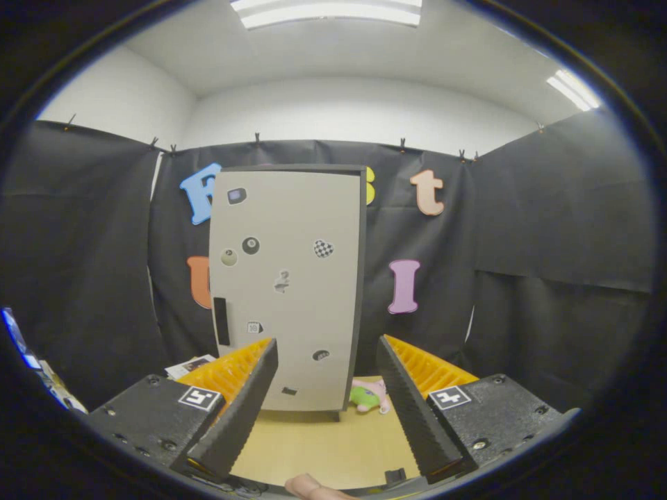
The spot at (x=171, y=184) farther than the closed shoe cabinet door @ (x=287, y=292) by?
Answer: Estimated 50.9cm.
Could you estimate how far the spot at (x=499, y=198) is from the camera?
Answer: Roughly 93.2cm from the viewpoint.
The spot at (x=327, y=289) is how far from the camera?
Answer: Looks like 55.1cm.
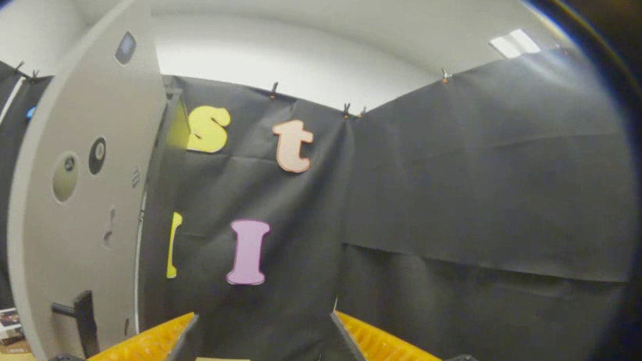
Could you estimate how far the spot at (x=173, y=105) is from the camera?
Answer: Roughly 47.5cm from the viewpoint.
The spot at (x=359, y=110) is how far from the camera?
Answer: Looks like 145.2cm.
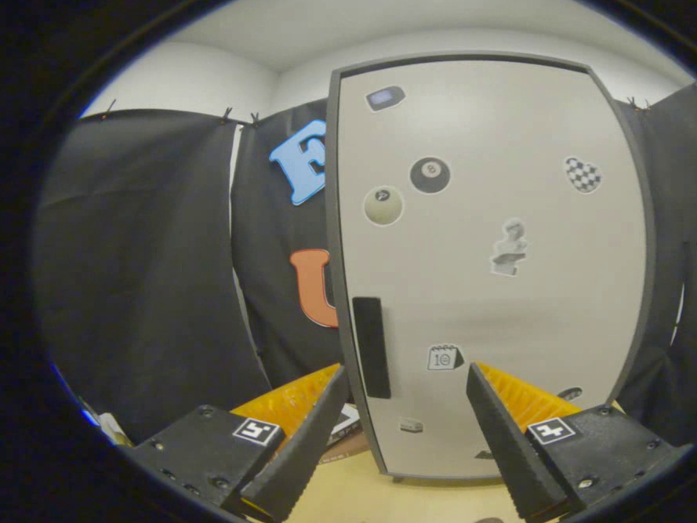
Could you estimate how far the shoe cabinet @ (x=489, y=266) is from the camera?
Answer: Roughly 22.6cm from the viewpoint.
The black eight-ball @ (x=430, y=175) is how far from the camera?
Answer: Looks like 24.5cm.
